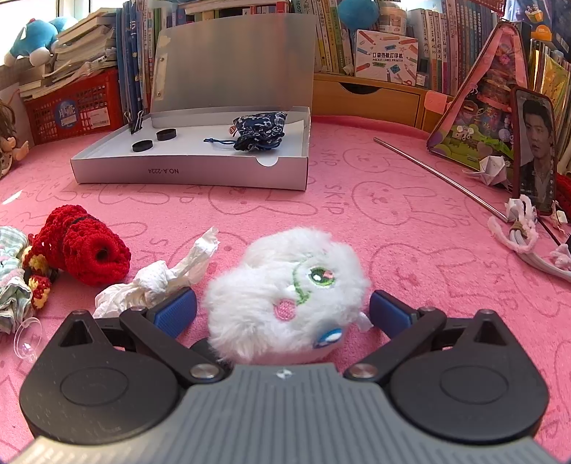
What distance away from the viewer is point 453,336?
0.247 ft

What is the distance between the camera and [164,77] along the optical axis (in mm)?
422

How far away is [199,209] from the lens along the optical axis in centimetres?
22.9

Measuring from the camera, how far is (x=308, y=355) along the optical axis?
0.097 meters

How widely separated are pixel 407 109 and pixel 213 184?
1.258 ft

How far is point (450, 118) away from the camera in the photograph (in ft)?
1.055

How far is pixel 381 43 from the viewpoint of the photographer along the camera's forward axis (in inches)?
14.66

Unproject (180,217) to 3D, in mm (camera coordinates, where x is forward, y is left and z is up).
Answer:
(219, 89, 12)

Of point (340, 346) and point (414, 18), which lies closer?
point (340, 346)

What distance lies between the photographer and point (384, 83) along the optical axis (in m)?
0.411

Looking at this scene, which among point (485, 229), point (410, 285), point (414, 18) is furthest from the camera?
point (414, 18)

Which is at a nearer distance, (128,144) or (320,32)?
(128,144)

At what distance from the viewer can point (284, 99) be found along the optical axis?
418mm

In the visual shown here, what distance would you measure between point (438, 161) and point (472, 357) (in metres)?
0.370

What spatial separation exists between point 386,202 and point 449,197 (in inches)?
3.43

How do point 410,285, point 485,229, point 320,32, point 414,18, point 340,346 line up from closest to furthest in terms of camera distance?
point 340,346 < point 410,285 < point 485,229 < point 414,18 < point 320,32

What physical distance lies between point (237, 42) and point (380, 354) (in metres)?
0.508

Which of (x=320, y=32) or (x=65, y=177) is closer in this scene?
(x=65, y=177)

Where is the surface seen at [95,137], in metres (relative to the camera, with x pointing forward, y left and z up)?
(0.451, 0.407, 0.199)

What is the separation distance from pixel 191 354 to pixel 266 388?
24 millimetres

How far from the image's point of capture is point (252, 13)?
382 millimetres

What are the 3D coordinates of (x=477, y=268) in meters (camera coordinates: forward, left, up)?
(0.175, -0.152, -0.030)

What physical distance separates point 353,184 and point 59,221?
0.873 ft
